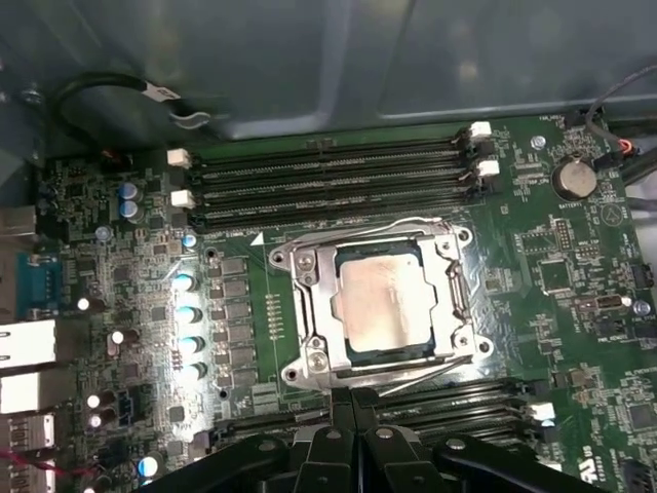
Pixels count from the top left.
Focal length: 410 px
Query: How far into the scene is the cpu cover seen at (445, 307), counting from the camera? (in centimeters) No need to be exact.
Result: about 19 cm
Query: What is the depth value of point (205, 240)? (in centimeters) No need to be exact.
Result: about 20 cm
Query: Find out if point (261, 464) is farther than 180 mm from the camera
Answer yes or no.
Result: no
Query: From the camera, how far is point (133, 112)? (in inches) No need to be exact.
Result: about 7 in
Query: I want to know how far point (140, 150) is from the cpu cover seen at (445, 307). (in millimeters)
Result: about 170 mm
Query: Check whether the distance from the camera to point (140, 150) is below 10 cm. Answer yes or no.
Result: no
